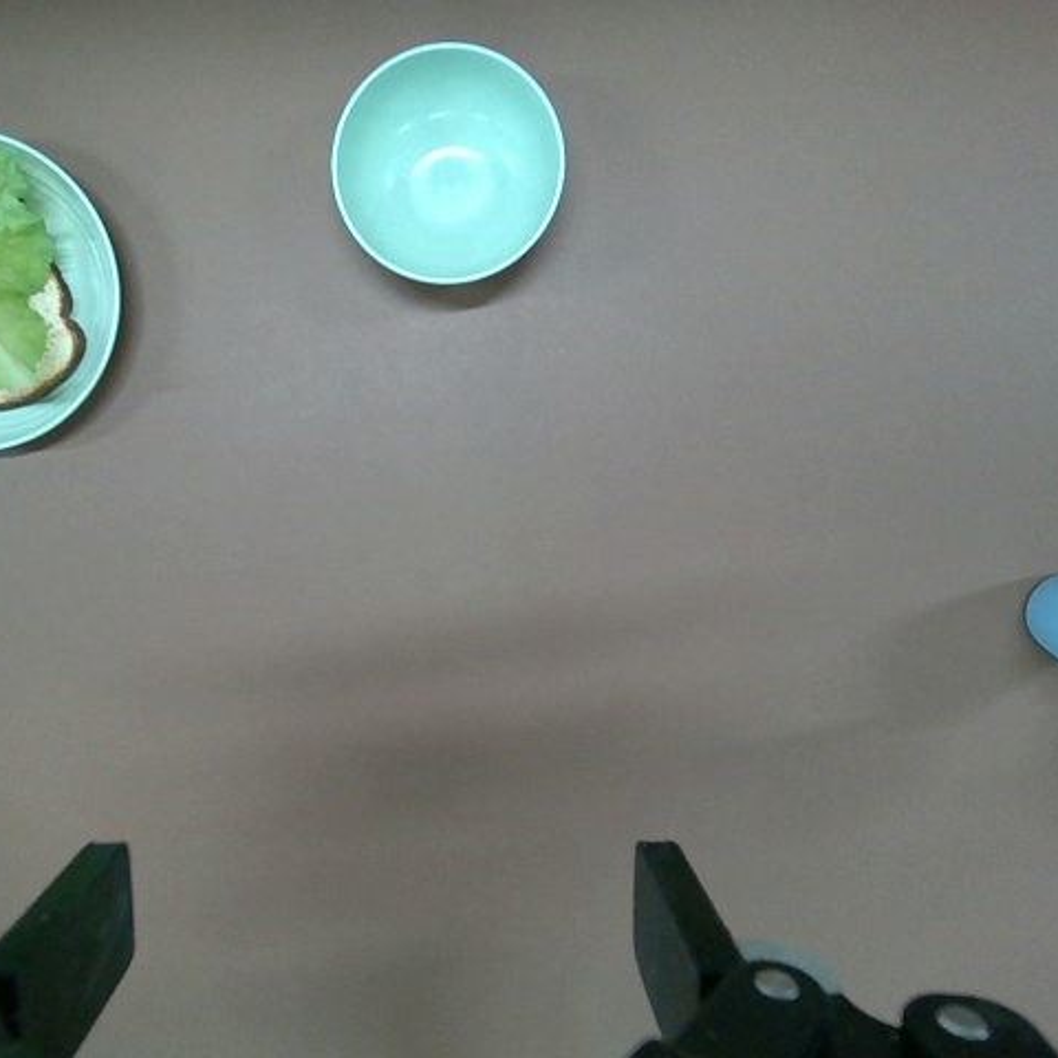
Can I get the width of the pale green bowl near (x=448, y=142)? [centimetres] 13.3
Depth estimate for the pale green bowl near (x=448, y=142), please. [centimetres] 52.0
